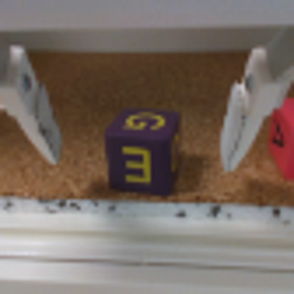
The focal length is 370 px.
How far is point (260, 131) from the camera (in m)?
0.26
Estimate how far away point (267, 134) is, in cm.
25.9
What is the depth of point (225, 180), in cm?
21.3
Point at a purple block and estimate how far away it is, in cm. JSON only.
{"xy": [141, 145], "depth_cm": 19.0}
